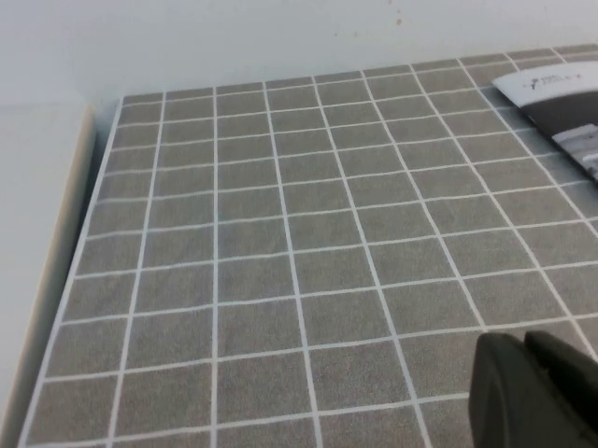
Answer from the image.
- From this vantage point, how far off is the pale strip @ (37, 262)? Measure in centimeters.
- ~38.9 cm
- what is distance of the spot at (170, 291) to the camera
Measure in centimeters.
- ~35.8 cm
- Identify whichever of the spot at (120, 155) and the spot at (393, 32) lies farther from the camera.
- the spot at (393, 32)
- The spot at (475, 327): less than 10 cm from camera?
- no
